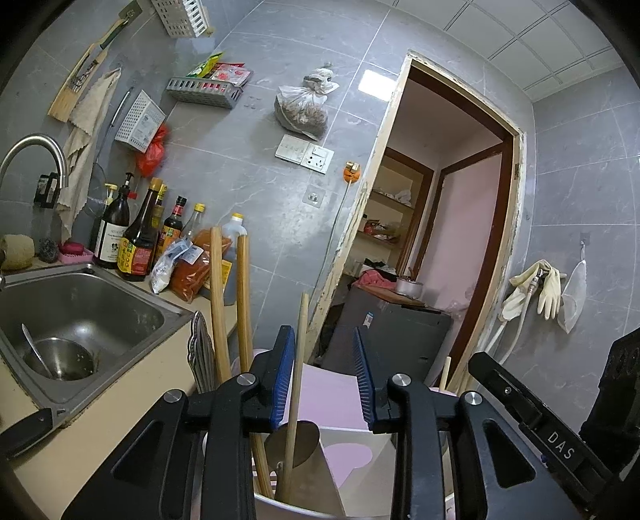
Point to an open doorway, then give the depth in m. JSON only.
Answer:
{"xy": [436, 240], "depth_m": 1.787}

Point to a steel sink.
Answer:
(76, 316)

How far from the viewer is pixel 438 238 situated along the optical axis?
177.1 centimetres

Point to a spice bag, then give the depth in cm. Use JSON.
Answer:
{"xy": [196, 263], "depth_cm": 56.9}

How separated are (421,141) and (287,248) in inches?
77.87

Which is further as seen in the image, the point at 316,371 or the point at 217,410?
the point at 316,371

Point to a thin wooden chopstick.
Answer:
[297,372]

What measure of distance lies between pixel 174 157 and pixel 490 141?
6.154 ft

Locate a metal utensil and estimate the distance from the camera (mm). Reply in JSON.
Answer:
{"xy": [201, 356], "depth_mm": 99}

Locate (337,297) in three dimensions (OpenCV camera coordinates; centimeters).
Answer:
(13.8, 23.6, 207.2)

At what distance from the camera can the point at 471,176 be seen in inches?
58.34

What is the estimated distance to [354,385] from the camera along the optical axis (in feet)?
1.435

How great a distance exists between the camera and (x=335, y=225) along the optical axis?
0.753 metres

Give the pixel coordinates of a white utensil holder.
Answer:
(303, 507)

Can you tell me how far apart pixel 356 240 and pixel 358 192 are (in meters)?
1.390

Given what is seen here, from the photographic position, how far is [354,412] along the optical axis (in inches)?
13.58

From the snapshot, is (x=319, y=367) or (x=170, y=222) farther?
(x=319, y=367)

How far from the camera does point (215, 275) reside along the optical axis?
12.0 cm

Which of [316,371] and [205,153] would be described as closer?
[316,371]

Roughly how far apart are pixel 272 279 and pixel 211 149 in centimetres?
47.3

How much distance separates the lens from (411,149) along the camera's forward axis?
1982 millimetres

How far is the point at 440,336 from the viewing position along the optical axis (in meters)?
1.279

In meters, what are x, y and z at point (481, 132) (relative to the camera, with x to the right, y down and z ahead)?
(1.236, -1.065, 1.375)
